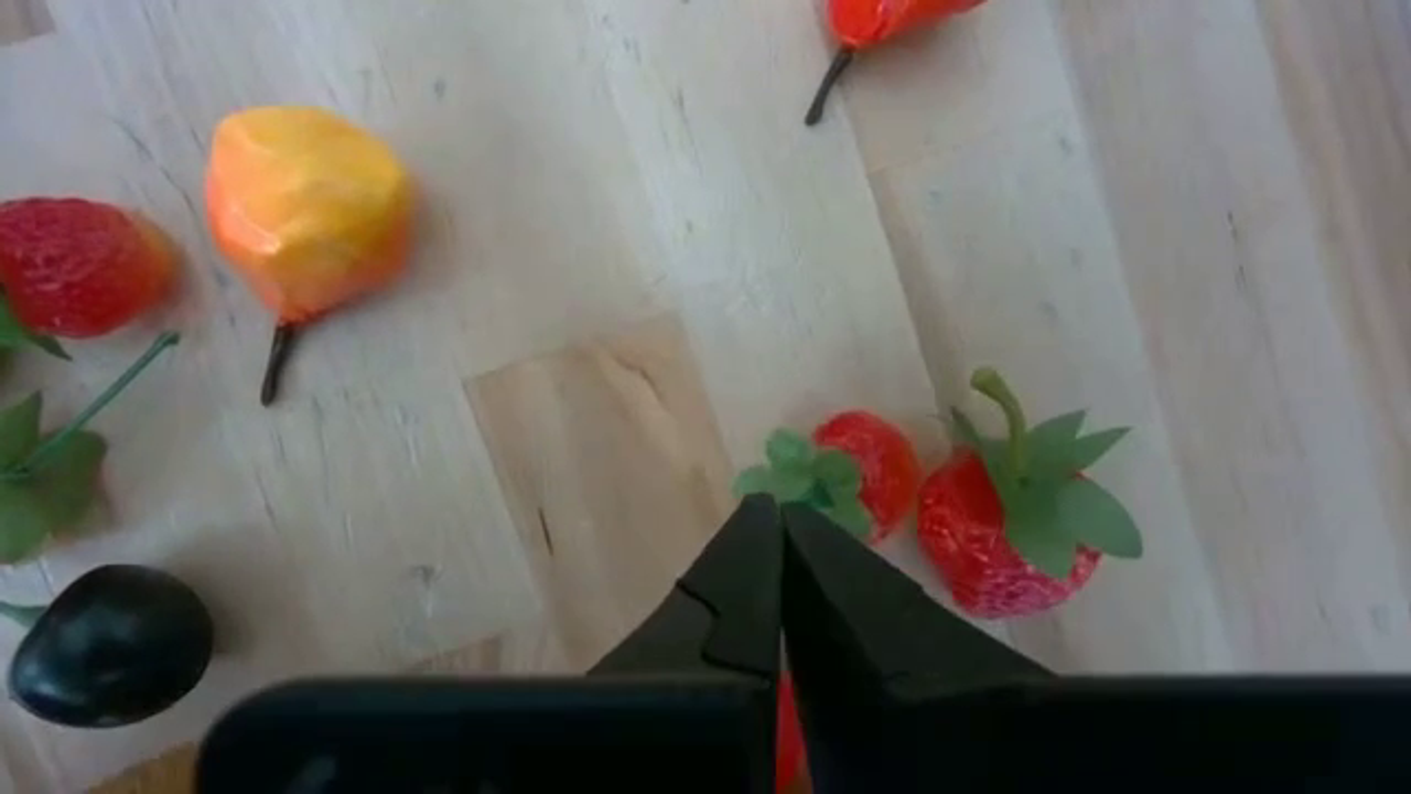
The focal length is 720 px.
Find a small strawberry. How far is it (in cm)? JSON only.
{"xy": [1021, 526], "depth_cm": 12.0}
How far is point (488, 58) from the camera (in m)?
0.131
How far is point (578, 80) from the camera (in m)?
0.133
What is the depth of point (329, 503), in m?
0.132
